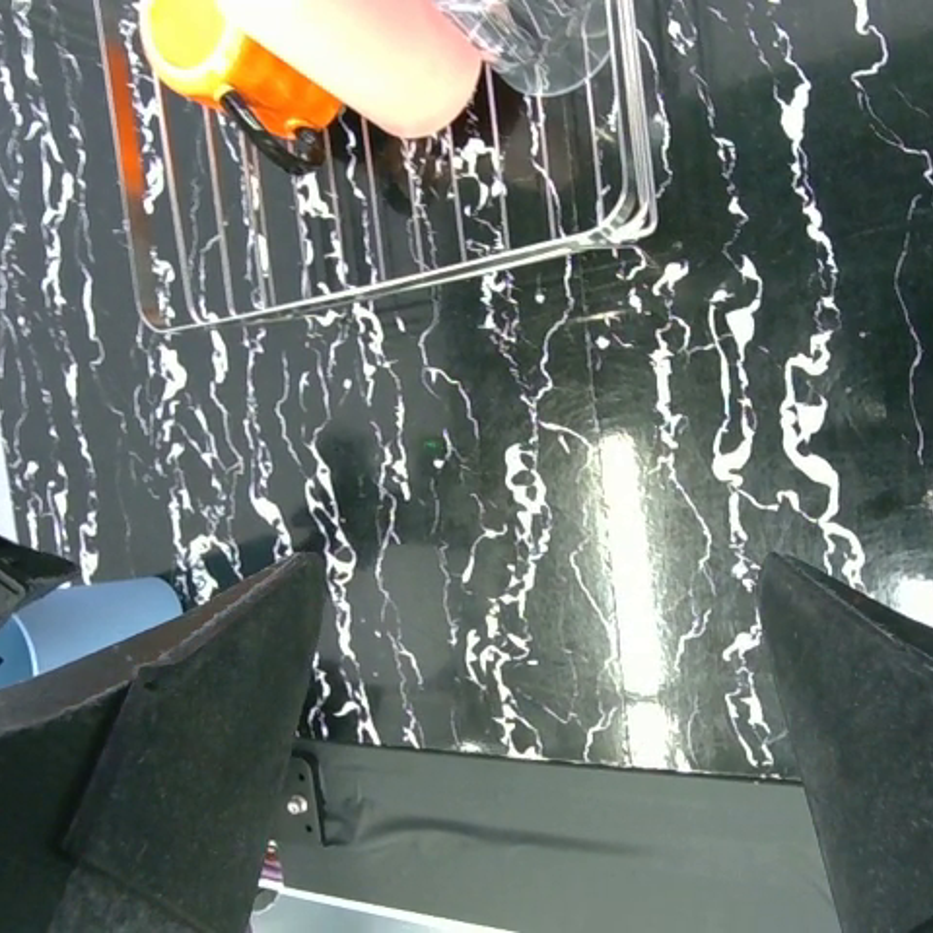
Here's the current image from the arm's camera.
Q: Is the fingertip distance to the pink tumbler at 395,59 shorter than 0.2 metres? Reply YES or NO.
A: NO
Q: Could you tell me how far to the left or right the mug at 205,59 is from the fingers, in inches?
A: left by 7.1 inches
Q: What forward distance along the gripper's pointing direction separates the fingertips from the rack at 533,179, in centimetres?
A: about 34.7 centimetres
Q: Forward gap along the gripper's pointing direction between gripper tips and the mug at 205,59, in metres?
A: about 0.350 metres
